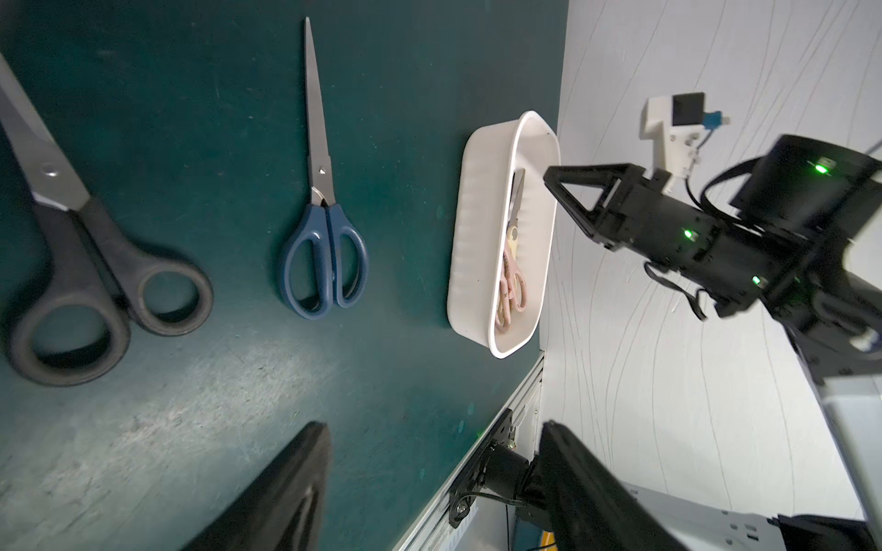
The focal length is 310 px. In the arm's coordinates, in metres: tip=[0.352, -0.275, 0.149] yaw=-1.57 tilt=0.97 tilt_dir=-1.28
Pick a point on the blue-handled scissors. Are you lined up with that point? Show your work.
Blue-handled scissors: at (323, 228)
Where the gripper would land if lowered straight down: (235, 328)
Gap right in the picture ≈ 0.053 m
Gap up in the picture ≈ 0.048 m
Picture right, in the arm's axes = (cos(yaw), sin(yaw)) = (cos(-1.57), sin(-1.57)) = (0.001, -1.000)
Picture up, in the arm's axes = (-sin(yaw), cos(yaw)) = (1.000, 0.001)
Move = gap right × picture right + gap up × picture up = 0.053 × (0.001, -1.000) + 0.048 × (1.000, 0.001) = (0.048, -0.053) m
New position = tip + move = (0.352, -0.275) + (0.048, -0.053) = (0.400, -0.328) m
Length of the move = √(0.048² + (-0.053)²) = 0.072 m
Lined up (within 0.02 m)? 0.072 ≥ 0.02, so no
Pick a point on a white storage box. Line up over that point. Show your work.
White storage box: at (494, 159)
Where the gripper would land if lowered straight down: (235, 328)
Gap right in the picture ≈ 0.226 m
Gap up in the picture ≈ 0.097 m
Picture right, in the arm's axes = (cos(yaw), sin(yaw)) = (cos(-1.57), sin(-1.57)) = (0.001, -1.000)
Picture up, in the arm's axes = (-sin(yaw), cos(yaw)) = (1.000, 0.001)
Move = gap right × picture right + gap up × picture up = 0.226 × (0.001, -1.000) + 0.097 × (1.000, 0.001) = (0.097, -0.226) m
New position = tip + move = (0.352, -0.275) + (0.097, -0.226) = (0.449, -0.501) m
Length of the move = √(0.097² + (-0.226)²) = 0.246 m
Lined up to begin with (within 0.02 m)? 0.246 ≥ 0.02, so no
